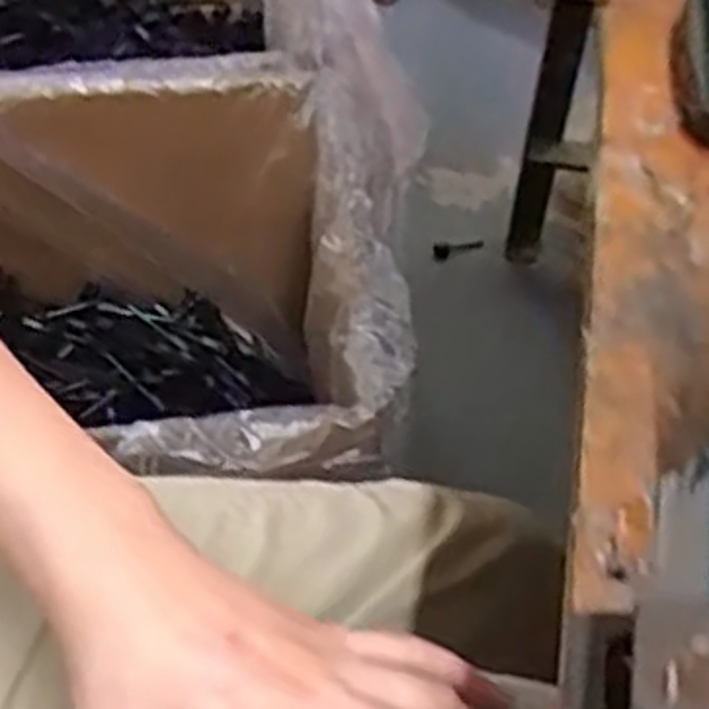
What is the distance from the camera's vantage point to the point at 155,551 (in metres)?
0.340

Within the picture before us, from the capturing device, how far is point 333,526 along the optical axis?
478 mm

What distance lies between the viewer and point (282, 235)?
34.94 inches

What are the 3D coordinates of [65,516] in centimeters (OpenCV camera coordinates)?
(-8.7, 4.9, 33.2)

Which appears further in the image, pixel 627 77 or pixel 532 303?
pixel 532 303

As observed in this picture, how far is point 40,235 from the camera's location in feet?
2.837

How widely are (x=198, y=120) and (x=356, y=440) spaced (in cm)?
30.3

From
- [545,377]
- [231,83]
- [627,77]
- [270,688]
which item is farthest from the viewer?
[545,377]

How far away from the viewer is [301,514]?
479 millimetres

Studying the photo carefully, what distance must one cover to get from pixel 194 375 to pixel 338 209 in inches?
9.49

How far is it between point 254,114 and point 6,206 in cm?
20.3

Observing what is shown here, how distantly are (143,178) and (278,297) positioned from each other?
6.07 inches

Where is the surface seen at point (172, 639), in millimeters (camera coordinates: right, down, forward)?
(-53, 82, 318)

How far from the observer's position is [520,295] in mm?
1287

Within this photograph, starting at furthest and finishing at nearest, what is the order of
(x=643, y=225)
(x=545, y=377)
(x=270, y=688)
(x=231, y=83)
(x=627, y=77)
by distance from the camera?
(x=545, y=377)
(x=231, y=83)
(x=627, y=77)
(x=643, y=225)
(x=270, y=688)

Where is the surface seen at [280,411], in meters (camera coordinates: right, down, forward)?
(-0.041, 0.032, 0.620)

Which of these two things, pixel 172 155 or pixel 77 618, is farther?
pixel 172 155

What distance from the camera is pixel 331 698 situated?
31.8 cm

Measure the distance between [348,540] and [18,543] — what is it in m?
0.171

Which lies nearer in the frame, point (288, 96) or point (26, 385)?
point (26, 385)

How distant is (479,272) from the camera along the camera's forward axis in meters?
1.311

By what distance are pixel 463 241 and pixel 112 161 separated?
0.596 metres

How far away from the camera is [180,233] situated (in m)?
0.877
